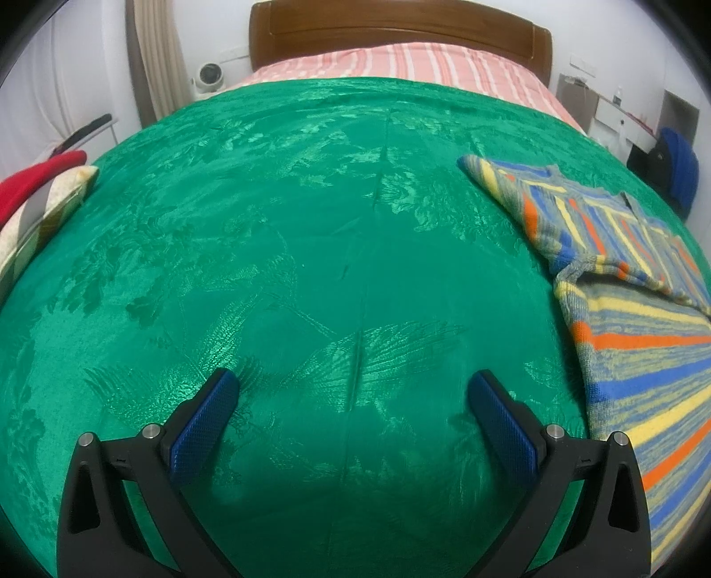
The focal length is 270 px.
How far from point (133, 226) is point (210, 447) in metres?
0.189

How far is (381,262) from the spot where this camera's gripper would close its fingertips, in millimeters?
53

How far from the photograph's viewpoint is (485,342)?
0.103 m

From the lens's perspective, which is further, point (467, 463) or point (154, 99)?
point (154, 99)

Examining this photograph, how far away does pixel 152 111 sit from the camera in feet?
3.955

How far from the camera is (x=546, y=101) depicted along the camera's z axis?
81.4 centimetres

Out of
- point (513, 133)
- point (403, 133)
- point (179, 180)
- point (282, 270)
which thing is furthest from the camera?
point (513, 133)

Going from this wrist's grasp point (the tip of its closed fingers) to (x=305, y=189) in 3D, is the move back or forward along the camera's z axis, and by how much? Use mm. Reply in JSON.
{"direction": "forward", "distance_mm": 48}

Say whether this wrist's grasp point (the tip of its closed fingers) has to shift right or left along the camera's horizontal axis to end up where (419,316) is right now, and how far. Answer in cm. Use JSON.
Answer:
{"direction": "right", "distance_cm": 2.8}

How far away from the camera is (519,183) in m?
0.181

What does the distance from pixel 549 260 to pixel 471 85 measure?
1154 millimetres

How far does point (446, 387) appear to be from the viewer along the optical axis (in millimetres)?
92

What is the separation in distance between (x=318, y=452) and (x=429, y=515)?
0.042 metres

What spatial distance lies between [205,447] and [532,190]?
26.6cm

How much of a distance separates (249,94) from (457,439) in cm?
81.8

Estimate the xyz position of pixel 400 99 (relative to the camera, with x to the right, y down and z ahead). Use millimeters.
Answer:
(93, -376, 429)

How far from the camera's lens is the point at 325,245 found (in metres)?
0.140

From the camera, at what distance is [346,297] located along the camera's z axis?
11.8cm

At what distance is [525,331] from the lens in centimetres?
10.6

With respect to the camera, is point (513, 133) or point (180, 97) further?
point (180, 97)

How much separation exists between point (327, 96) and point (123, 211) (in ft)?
1.331

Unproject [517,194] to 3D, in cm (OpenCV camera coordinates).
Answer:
(11.5, -7.0, 15.7)

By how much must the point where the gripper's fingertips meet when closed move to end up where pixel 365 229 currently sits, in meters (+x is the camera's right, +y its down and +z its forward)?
(0.007, -0.071, 0.018)

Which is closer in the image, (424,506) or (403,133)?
(424,506)

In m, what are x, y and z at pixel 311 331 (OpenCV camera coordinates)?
(-0.016, 0.015, 0.107)

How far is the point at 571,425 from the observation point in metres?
0.075

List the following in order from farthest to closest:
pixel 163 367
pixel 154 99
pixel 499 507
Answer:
pixel 154 99
pixel 163 367
pixel 499 507
